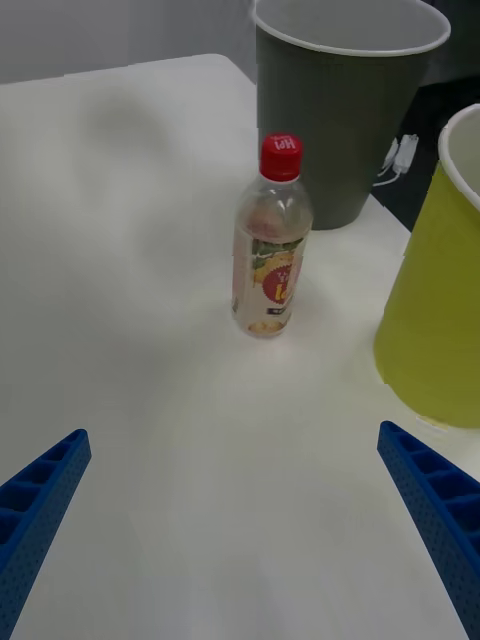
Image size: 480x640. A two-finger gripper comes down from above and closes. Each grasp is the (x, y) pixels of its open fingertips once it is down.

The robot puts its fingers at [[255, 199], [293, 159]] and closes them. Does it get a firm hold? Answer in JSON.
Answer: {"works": true}

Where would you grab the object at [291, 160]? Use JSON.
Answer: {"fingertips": [[233, 187], [322, 180]]}

